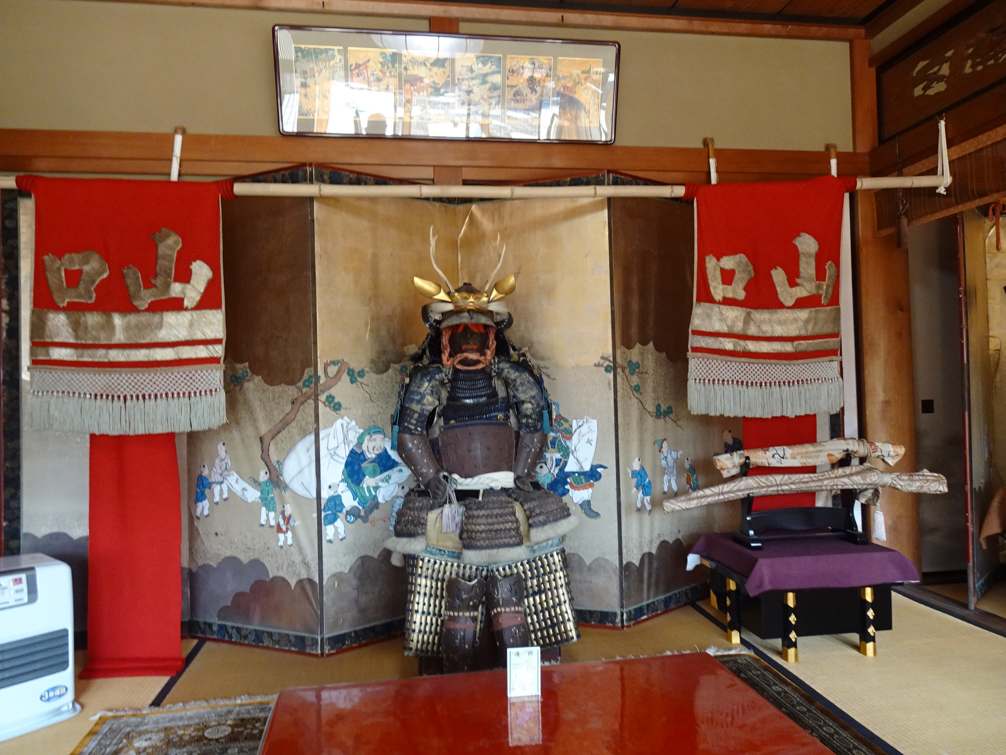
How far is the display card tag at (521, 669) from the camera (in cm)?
135.7
